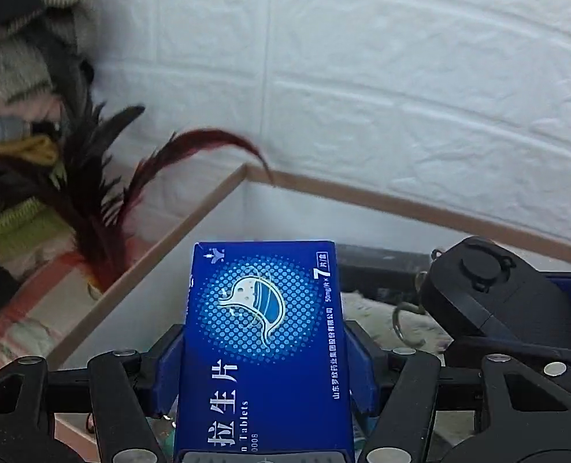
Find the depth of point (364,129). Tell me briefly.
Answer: 31.5 centimetres, roughly.
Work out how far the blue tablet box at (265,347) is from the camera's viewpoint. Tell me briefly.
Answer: Close to 13.0 centimetres.
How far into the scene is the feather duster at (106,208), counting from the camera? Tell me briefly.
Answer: Close to 33.0 centimetres.
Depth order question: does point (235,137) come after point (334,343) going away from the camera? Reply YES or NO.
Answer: YES
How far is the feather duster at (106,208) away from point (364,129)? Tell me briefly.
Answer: 21.4 centimetres or so.
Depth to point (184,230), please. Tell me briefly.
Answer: Somewhere near 28.5 centimetres.
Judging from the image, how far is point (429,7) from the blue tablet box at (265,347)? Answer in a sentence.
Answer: My estimate is 24.5 centimetres.
